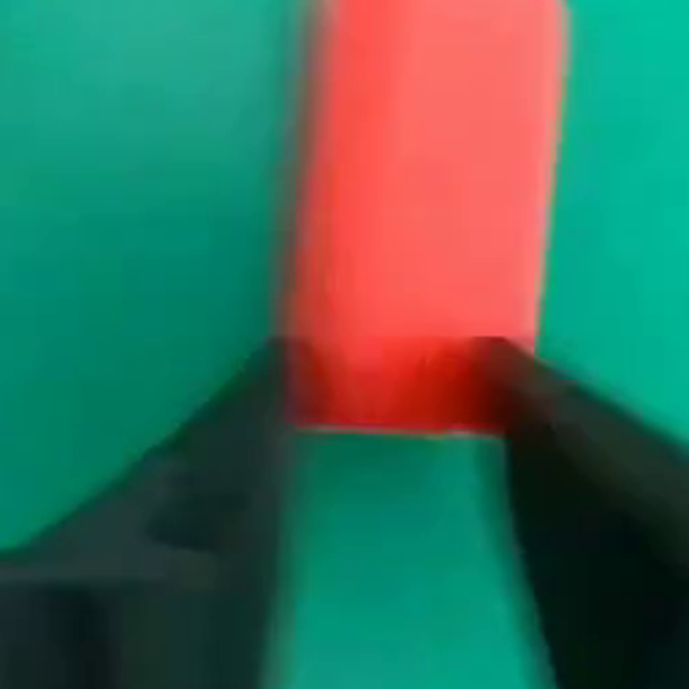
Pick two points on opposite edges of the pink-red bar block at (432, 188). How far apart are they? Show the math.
Physical size ≈ 3.1 cm
Edges: (301, 173), (552, 203)
Size in pixels = √((552 − 301)² + (203 − 173)²) = 253 px
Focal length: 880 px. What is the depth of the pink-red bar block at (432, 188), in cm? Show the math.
Depth = focal length × physical size / size in pixels = 880 × 3.1 / 253 = 10.8 cm
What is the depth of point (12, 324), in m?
0.107
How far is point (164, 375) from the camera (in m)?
0.110
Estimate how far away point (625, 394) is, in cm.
12.0
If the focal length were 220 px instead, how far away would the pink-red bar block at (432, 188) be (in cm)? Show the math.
Depth = focal length × physical size / size in pixels = 220 × 3.1 / 253 = 2.7 cm
